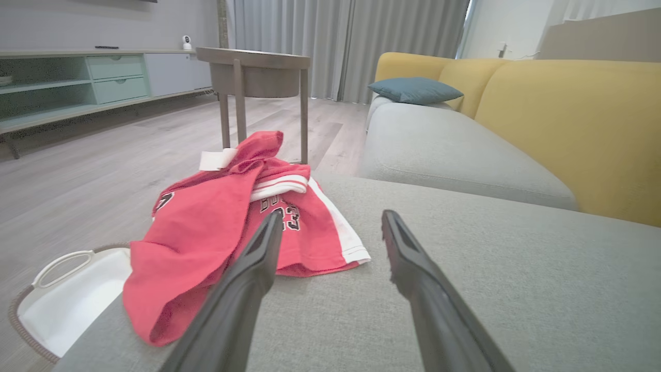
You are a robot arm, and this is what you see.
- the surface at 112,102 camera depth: 1.69 metres
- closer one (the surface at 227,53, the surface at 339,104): the surface at 227,53
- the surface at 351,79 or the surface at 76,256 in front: the surface at 76,256
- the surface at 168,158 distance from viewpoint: 1.39 metres
